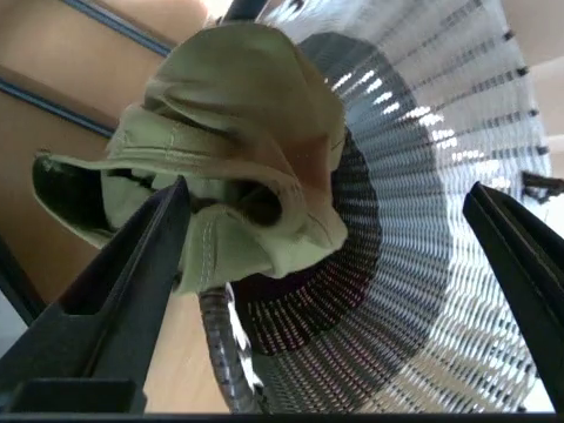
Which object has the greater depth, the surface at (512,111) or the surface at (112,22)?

The surface at (112,22).

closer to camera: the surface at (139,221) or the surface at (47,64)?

The surface at (139,221).

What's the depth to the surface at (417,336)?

~0.491 meters.

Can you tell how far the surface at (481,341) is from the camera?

~0.414 meters.

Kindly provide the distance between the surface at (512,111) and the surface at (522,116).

~0.010 meters.

